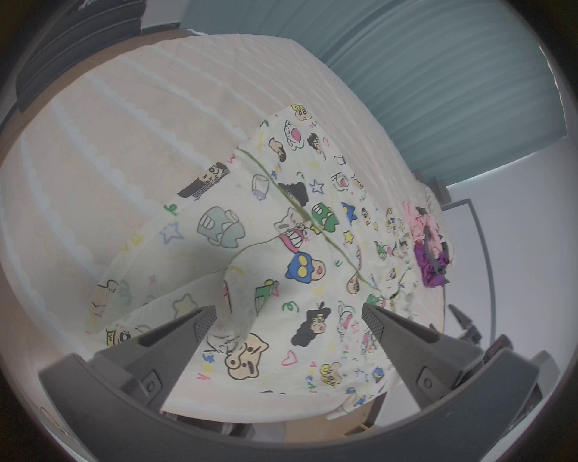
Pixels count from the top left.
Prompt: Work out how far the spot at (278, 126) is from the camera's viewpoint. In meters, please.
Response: That's 0.238 m.

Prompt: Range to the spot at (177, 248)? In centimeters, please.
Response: I'd estimate 12.1 cm.

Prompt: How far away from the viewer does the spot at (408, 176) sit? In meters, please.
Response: 0.892 m, roughly.

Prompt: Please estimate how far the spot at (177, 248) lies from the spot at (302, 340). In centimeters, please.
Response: About 17.0 cm apart.

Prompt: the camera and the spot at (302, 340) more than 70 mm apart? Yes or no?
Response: yes

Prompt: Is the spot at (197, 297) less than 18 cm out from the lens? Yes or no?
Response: yes

